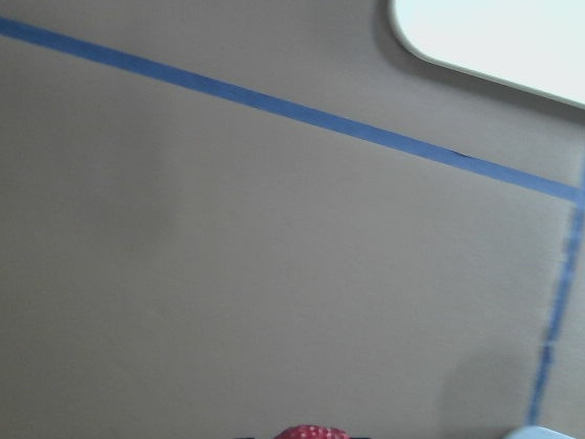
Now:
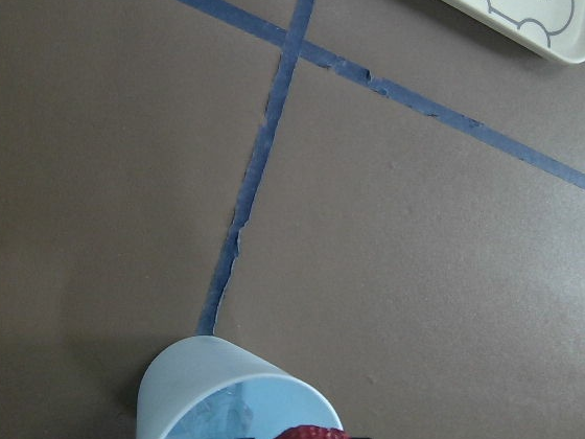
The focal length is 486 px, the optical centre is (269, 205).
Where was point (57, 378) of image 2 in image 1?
out of view
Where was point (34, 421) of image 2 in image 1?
out of view
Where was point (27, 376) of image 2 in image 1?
out of view
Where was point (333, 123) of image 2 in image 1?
out of view
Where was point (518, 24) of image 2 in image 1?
out of view
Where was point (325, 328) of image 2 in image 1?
out of view
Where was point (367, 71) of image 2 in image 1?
out of view
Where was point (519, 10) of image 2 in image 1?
out of view
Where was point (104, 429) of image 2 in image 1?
out of view
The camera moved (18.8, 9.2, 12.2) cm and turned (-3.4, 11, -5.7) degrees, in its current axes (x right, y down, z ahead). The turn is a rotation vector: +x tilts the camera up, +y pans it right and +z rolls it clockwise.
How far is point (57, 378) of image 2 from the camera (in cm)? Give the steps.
Match in image 1: out of view, so can't triangulate
Estimated depth ~ 22.1 cm
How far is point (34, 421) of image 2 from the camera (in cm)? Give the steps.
Match in image 1: out of view, so can't triangulate
Estimated depth ~ 21.8 cm
